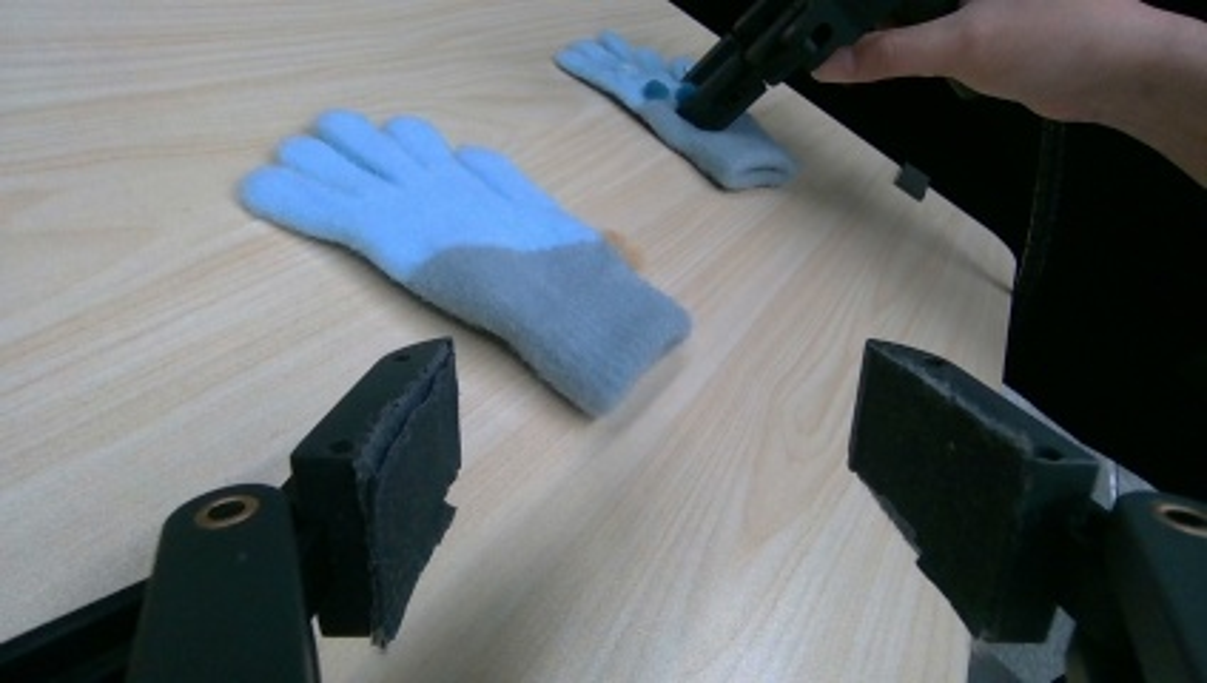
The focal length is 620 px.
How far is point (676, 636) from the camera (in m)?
0.142
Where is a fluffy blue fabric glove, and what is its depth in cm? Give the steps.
Location: (425, 206)
Edges: (297, 137), (661, 354)
Size in the image = √((661 - 297)² + (354 - 137)²) = 424 px
True size ≈ 13.1 cm
Depth = focal length × true size / size in the image = 620 × 13.1 / 424 = 19.2 cm
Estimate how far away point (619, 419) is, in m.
0.177
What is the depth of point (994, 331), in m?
0.314
